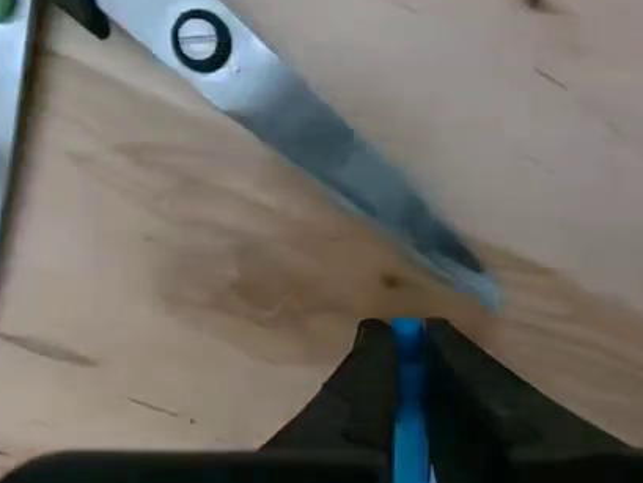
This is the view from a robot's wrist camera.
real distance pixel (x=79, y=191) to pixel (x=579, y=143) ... 4.2 inches.
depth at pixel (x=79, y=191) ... 4.5 inches.
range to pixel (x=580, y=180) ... 4.1 inches.
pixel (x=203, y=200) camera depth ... 4.4 inches.
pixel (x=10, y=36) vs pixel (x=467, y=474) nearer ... Pixel (x=467, y=474).
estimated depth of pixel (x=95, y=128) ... 4.4 inches.
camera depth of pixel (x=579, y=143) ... 4.1 inches.
